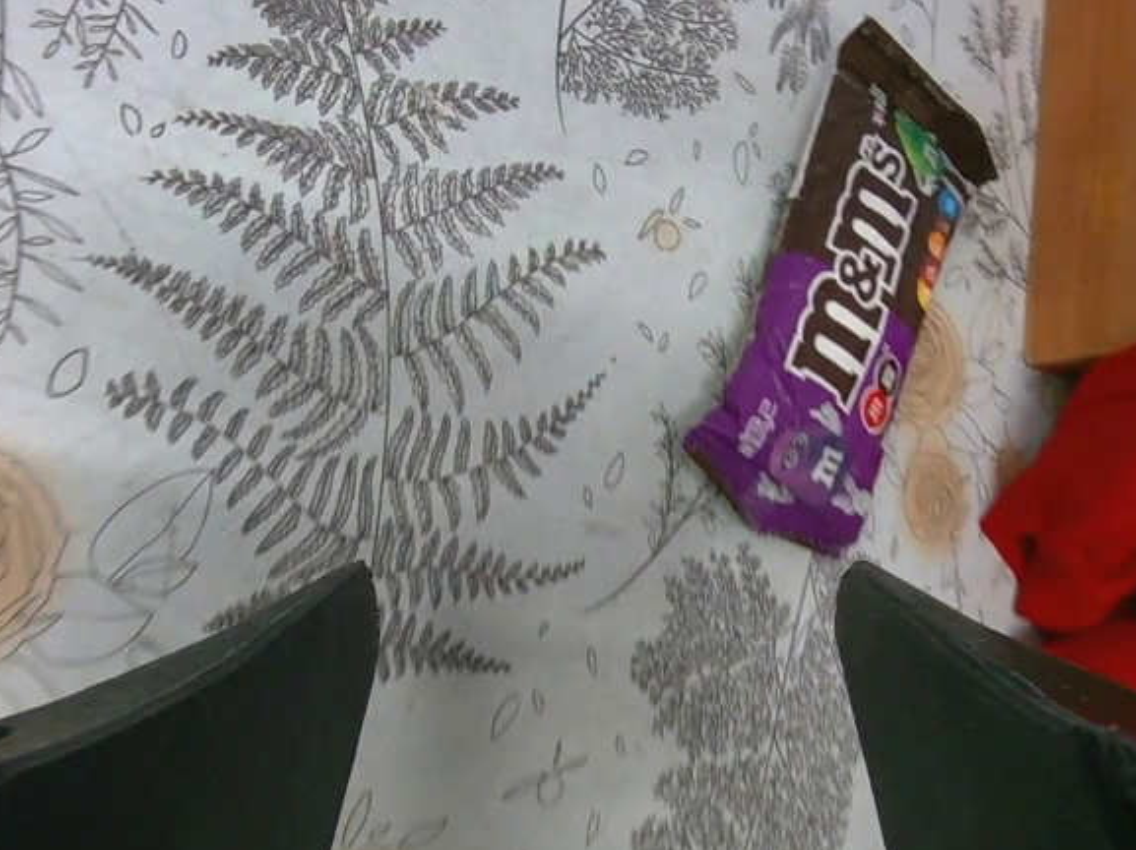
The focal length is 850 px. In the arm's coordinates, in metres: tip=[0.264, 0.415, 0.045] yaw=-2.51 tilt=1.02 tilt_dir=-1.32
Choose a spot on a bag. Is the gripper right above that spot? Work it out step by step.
Bag: at (843, 292)
Going straight down, the gripper lands at: (511, 569)
Gap right in the picture ≈ 0.079 m
Gap up in the picture ≈ 0.065 m
Picture right, in the arm's axes = (cos(yaw), sin(yaw)) = (cos(-2.51), sin(-2.51)) = (-0.807, -0.590)
Picture up, in the arm's axes = (-sin(yaw), cos(yaw)) = (0.590, -0.807)
Move = gap right * picture right + gap up * picture up = 0.079 * (-0.807, -0.590) + 0.065 * (0.590, -0.807) = (-0.025, -0.099) m
New position = tip + move = (0.264, 0.415) + (-0.025, -0.099) = (0.239, 0.316) m
Distance to move = sqrt((-0.025)^2 + (-0.099)^2) = 0.102 m
Lined up (within 0.02 m)? 0.102 >= 0.02, so no
